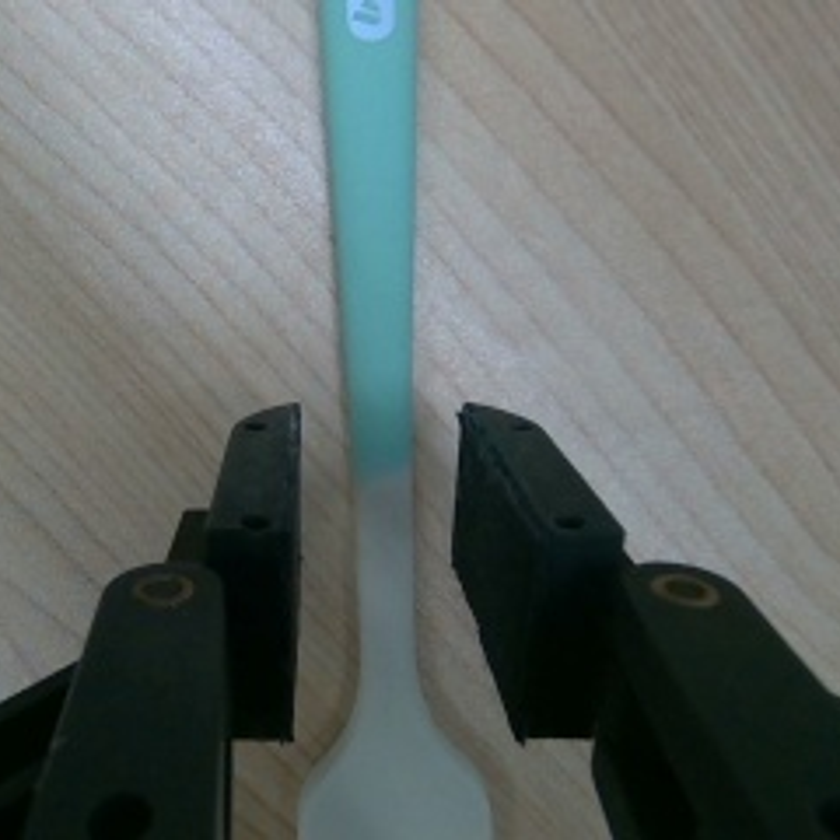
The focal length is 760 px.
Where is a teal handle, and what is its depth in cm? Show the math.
Position in the image: (376, 278)
Endpoints: (337, 238), (411, 238)
Span in pixels = 411 - 337 = 74 px
Actual span: about 1.1 cm
Depth = focal length * actual span / span in pixels = 760 * 1.1 / 74 = 11.3 cm
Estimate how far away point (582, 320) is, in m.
0.124
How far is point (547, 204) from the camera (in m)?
0.122
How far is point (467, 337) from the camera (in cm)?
12.3
